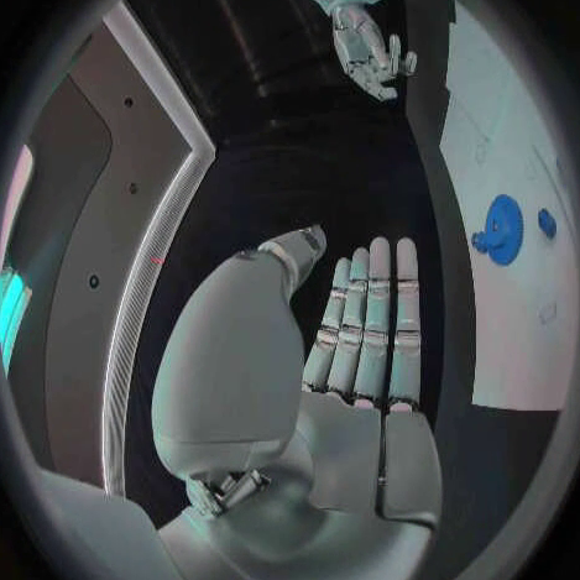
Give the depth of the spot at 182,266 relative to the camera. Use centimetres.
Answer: 107.0 cm.
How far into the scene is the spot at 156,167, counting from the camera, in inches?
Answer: 41.9 in.
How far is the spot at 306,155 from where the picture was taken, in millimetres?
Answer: 929 mm.
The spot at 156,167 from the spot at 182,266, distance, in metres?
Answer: 0.848 m.
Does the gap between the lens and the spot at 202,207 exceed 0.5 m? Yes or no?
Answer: Yes.
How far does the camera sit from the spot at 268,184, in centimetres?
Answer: 97.6 cm.
